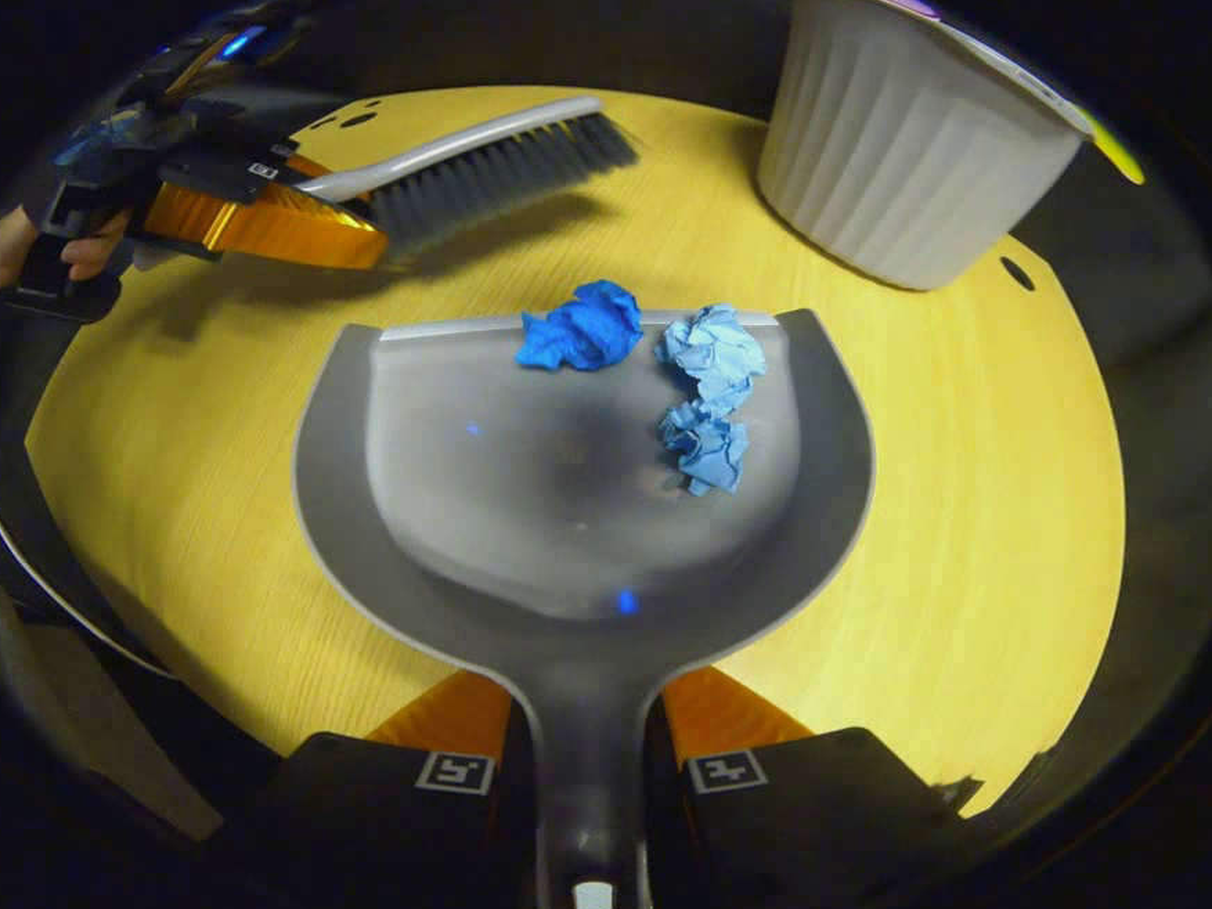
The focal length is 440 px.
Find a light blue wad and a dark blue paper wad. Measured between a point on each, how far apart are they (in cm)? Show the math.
Light blue wad: pixel (709, 393), depth ~ 16.9 cm
Dark blue paper wad: pixel (581, 331), depth ~ 17.4 cm
Offset in the image plane ~ 5.9 cm
Depth offset = 17.4 - 16.9 = 0.5 cm
Distance = sqrt(offset in the image plane**2 + depth offset**2) = sqrt(5.9**2 + 0.5**2) = 5.9 cm
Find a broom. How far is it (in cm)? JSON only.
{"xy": [480, 170], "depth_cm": 16.3}
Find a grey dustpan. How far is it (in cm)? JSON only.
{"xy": [522, 498], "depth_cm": 17.0}
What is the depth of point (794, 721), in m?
0.08
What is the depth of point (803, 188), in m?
0.21
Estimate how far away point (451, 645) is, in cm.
11.4
